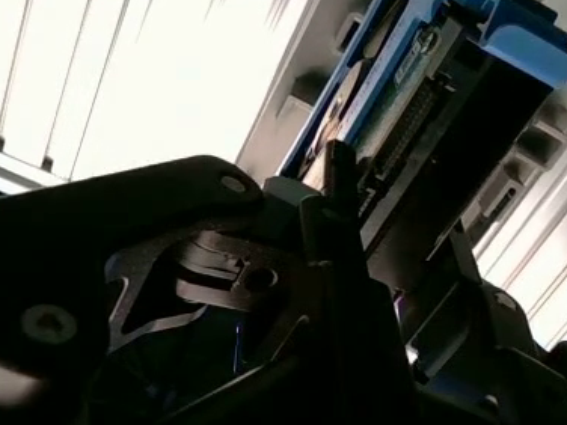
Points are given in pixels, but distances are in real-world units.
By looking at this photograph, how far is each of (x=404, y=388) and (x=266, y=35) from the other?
39.8 centimetres

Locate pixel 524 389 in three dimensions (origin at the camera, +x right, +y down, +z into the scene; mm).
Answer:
(37, 28, 88)

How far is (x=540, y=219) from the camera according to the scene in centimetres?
48.5

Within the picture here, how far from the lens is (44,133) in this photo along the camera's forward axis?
0.502 meters

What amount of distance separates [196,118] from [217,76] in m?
0.039

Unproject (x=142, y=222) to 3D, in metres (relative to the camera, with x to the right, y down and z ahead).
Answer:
(-0.021, 0.002, 0.093)

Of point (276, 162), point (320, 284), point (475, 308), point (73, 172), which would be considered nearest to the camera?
point (320, 284)

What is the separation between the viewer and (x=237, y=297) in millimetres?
110

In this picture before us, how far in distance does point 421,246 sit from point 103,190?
0.223 ft

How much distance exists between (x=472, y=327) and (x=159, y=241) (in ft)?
0.206

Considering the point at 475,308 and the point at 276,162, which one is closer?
the point at 475,308

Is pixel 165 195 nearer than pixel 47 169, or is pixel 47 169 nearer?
pixel 165 195

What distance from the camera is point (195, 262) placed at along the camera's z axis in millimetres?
107

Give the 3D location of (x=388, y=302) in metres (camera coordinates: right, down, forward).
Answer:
(0.017, 0.015, 0.095)

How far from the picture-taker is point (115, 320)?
3.74 inches

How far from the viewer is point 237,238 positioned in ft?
0.349

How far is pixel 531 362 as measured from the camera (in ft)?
0.312

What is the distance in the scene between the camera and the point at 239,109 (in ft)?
1.554

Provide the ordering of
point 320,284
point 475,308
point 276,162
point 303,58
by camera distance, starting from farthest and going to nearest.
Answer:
point 276,162, point 303,58, point 475,308, point 320,284

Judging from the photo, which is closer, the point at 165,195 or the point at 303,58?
the point at 165,195

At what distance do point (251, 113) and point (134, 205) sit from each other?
15.20 inches

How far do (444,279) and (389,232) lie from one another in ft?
0.053

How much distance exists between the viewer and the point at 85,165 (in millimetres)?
511
